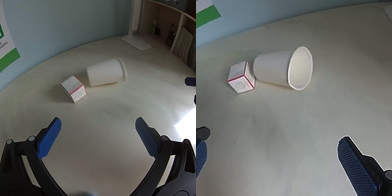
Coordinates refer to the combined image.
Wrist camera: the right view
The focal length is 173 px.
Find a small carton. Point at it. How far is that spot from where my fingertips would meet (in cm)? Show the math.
Where the fingertips would meet: pixel (273, 140), depth: about 12.9 cm
Small carton: pixel (242, 77), depth: about 31.5 cm
Ahead = object depth - fingertip depth = 31.5 - 12.9 = 18.6 cm
Right of the fingertips: about -5.7 cm
Down from the fingertips: about -6.5 cm
Straight-line distance = sqrt(ahead^2 + right^2 + down^2) = sqrt(18.6^2 + (-5.7)^2 + (-6.5)^2) = 20.5 cm
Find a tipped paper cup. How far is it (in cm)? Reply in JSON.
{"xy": [284, 69], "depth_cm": 25.3}
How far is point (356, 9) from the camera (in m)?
0.372
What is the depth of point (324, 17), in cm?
40.2
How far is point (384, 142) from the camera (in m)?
0.178
